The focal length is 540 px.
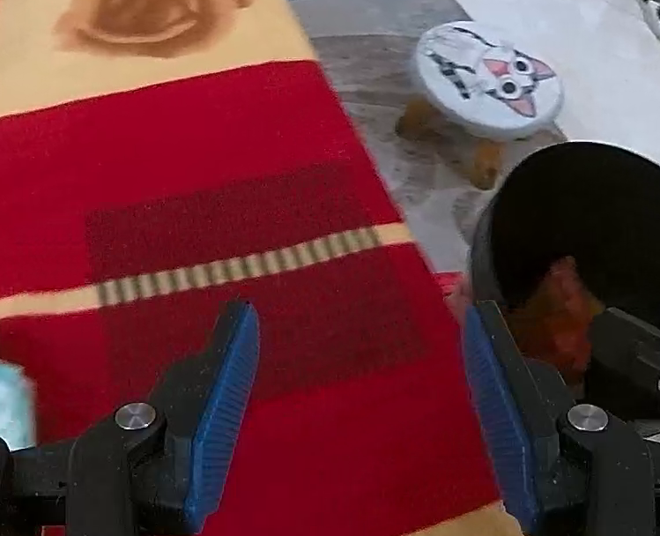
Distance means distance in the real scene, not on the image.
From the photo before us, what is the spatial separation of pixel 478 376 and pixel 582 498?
0.135 ft

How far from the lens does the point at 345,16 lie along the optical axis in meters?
1.105

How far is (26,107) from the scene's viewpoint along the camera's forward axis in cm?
28.6

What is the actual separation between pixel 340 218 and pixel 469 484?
0.143 metres

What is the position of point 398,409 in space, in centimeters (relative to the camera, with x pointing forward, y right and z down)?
(23.1, 2.9, 6.2)

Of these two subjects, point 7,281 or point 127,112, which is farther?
point 127,112

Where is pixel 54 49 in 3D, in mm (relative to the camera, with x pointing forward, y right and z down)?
(312, -189, -139)

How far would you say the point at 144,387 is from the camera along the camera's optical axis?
22.2 centimetres

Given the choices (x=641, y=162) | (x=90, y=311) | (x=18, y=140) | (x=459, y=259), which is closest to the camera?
(x=90, y=311)

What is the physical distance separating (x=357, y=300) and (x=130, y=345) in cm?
10.6

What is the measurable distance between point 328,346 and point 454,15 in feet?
3.775

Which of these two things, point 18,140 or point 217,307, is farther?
point 18,140

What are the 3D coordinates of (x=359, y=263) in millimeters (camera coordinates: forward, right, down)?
(262, 14, -2)

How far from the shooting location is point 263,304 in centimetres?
24.8

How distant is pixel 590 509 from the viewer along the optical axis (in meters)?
0.063

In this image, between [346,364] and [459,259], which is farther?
[459,259]

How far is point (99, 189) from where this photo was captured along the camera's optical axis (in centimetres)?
26.5

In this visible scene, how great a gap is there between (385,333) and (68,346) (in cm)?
14.5

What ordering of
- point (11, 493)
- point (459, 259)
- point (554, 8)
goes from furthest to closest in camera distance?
point (554, 8)
point (459, 259)
point (11, 493)

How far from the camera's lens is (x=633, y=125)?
1062mm

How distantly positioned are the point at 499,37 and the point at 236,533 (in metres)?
0.909

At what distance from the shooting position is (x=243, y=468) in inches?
8.33

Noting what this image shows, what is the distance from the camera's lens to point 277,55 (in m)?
0.327
